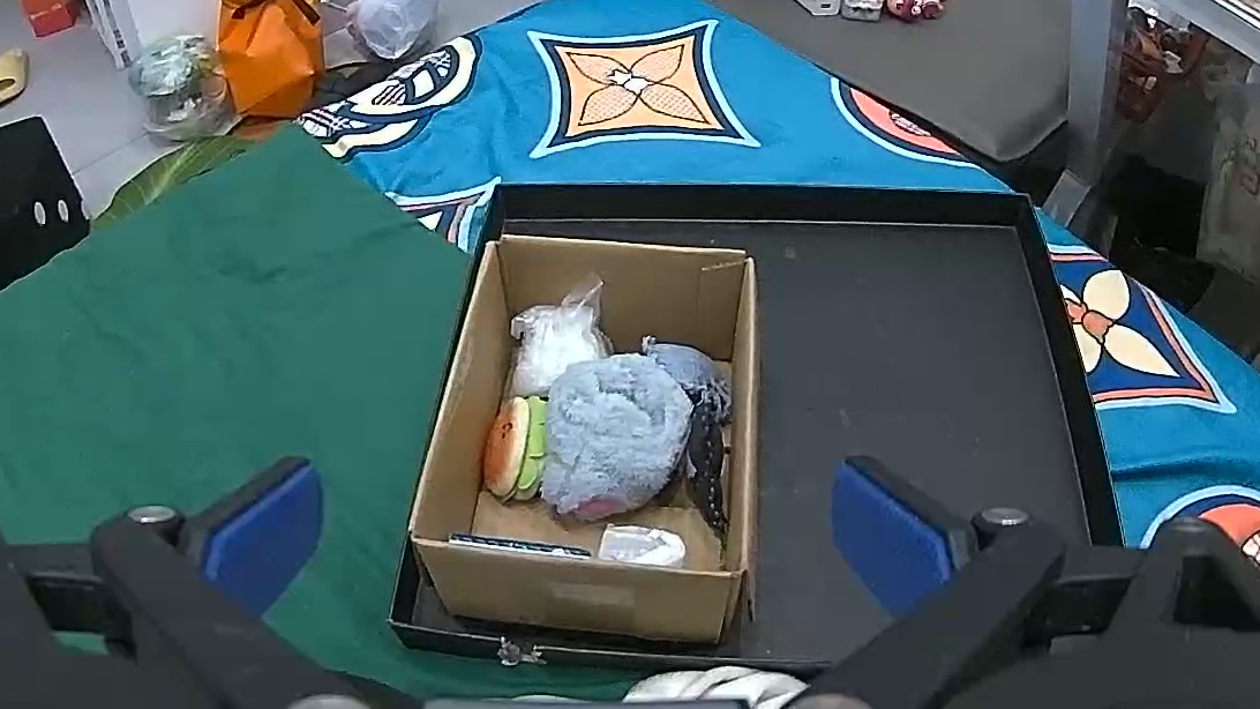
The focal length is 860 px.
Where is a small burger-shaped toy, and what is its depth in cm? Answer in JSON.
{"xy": [516, 449], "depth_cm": 45.9}
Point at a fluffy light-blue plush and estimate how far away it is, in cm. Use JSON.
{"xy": [609, 432], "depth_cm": 43.6}
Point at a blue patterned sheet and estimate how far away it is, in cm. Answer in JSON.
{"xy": [650, 91], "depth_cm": 76.4}
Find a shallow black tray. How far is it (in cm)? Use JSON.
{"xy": [915, 392], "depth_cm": 52.5}
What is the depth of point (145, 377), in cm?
56.9
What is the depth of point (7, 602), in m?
0.068
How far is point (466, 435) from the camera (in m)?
0.449
